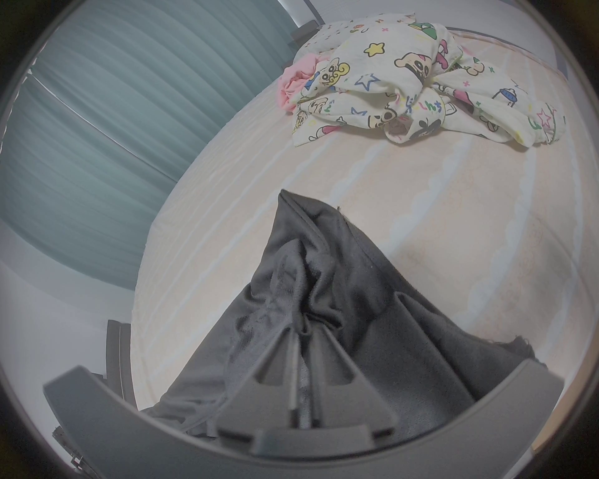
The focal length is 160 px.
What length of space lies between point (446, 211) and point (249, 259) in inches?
8.14

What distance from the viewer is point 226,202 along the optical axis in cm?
29.3

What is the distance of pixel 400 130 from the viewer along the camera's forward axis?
132mm

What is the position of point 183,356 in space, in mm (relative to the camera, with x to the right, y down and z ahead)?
(-195, 196, 198)

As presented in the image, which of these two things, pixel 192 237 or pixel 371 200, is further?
pixel 192 237

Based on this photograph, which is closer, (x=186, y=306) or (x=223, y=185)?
(x=186, y=306)

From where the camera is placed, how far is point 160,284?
0.371 metres

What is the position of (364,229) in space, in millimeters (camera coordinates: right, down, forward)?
(55, -9, 132)

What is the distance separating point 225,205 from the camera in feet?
0.949

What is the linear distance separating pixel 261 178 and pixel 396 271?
23.8cm

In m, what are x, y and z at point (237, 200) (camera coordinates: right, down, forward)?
(-0.110, -0.070, 0.272)

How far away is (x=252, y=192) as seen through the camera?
0.255 meters

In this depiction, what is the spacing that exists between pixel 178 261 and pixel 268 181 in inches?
11.60

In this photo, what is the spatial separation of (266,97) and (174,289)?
82.7 centimetres

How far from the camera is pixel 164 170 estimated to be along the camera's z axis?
1043 millimetres

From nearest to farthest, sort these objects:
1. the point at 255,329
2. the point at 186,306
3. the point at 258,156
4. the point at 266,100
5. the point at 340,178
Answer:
the point at 255,329 < the point at 340,178 < the point at 186,306 < the point at 258,156 < the point at 266,100

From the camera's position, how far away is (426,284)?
0.301 feet

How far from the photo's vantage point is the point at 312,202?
15.0cm

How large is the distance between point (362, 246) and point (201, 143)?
151.6cm

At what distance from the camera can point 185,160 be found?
43.23 inches

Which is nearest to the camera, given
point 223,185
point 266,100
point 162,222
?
point 223,185

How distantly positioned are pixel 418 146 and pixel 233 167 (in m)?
0.370

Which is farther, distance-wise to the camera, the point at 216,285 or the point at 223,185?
the point at 223,185
